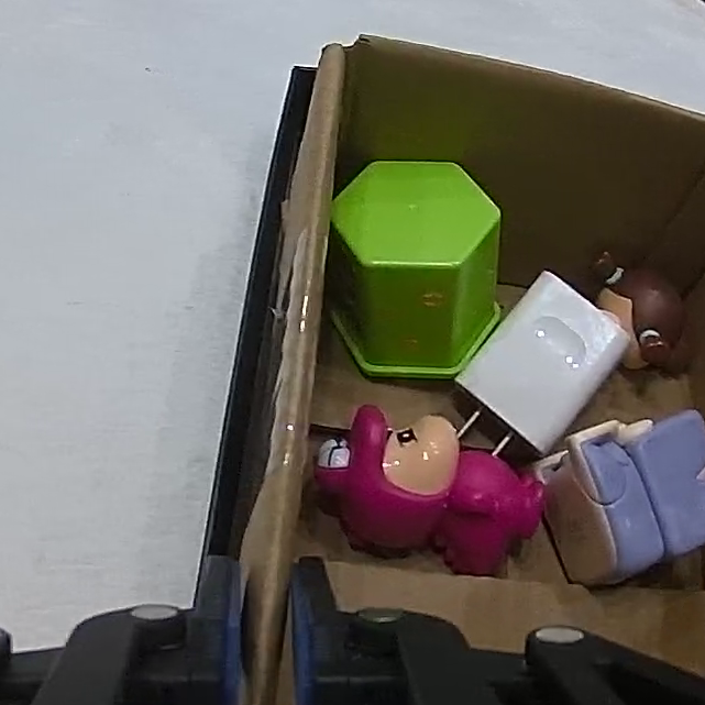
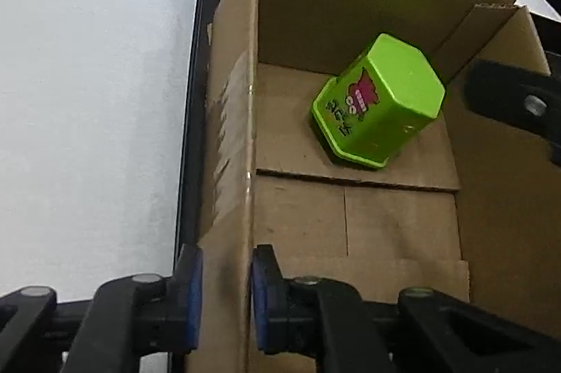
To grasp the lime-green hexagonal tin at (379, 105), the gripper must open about 1.9 in.
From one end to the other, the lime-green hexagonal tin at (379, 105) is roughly 2.8 in.
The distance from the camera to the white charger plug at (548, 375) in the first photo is 9.7 in.
